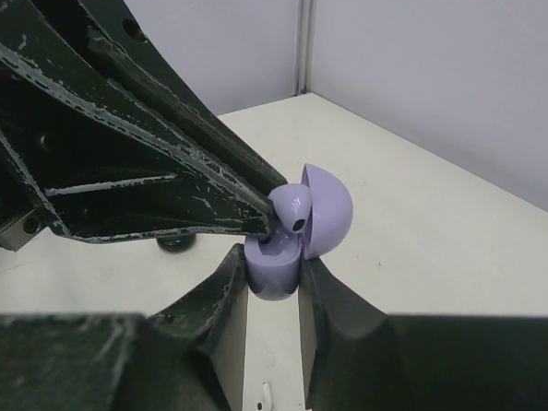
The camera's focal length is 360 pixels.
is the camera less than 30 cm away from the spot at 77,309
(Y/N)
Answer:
N
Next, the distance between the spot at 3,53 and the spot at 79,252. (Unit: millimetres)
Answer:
399
